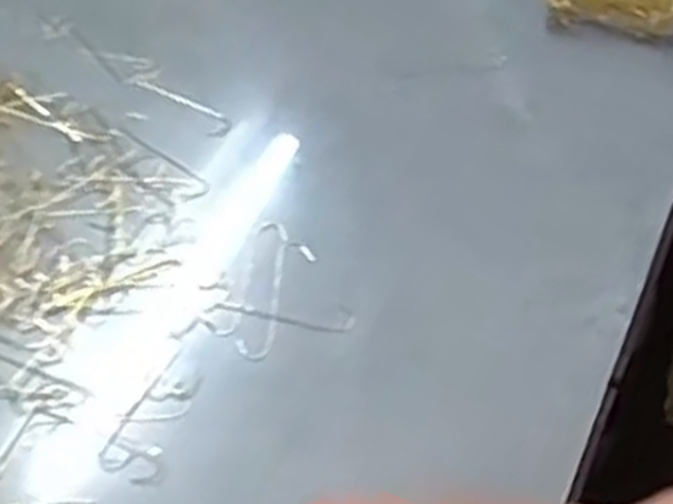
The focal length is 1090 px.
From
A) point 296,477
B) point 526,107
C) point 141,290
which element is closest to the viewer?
point 296,477

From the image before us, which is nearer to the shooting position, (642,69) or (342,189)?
(342,189)

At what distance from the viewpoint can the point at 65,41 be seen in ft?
1.875

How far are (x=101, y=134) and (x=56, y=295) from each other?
99 mm

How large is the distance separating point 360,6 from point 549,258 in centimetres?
18.1

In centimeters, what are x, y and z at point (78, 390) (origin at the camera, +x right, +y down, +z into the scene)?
(-10.2, 5.5, 43.6)

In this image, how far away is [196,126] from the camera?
0.537m

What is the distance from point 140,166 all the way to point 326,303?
119 mm

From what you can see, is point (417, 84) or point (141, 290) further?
point (417, 84)

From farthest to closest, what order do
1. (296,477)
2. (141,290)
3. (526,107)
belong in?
(526,107) > (141,290) > (296,477)

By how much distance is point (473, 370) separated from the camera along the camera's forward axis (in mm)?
451

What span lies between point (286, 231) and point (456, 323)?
8.8 centimetres

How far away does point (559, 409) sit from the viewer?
0.443m

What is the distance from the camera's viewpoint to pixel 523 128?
540mm

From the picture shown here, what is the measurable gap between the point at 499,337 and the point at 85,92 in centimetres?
24.2

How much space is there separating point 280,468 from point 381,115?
0.202 m

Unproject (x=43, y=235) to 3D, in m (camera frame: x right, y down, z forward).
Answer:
(-0.128, -0.007, 0.485)

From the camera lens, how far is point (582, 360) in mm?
455

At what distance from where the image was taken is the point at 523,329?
0.463m

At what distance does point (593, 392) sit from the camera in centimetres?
44.9

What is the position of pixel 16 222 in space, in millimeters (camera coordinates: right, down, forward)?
(-142, -13, 494)

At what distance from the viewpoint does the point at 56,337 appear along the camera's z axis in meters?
0.453
